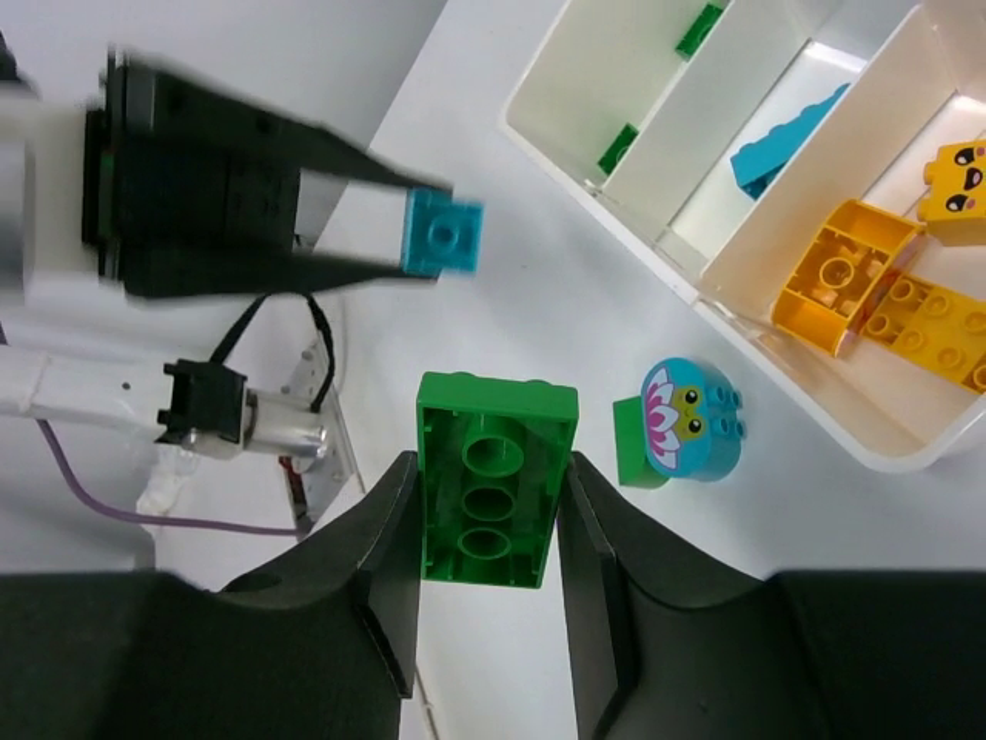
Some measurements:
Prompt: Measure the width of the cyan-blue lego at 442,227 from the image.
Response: approximately 0.031 meters

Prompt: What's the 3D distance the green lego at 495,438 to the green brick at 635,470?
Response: approximately 0.222 meters

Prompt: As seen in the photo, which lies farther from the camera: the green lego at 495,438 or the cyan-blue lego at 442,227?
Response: the cyan-blue lego

